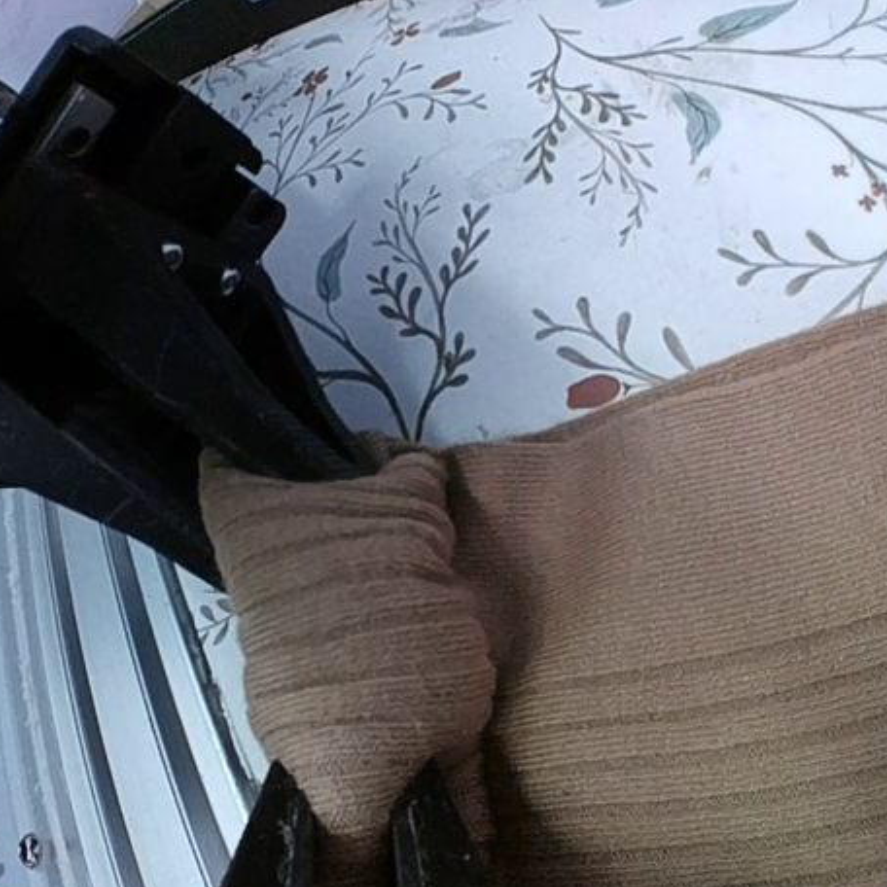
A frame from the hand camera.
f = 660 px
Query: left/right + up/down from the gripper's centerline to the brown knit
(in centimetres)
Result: It needs 5.0 cm to the right and 3.3 cm up.
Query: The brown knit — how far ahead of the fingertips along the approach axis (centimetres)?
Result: The brown knit: 0.6 cm.
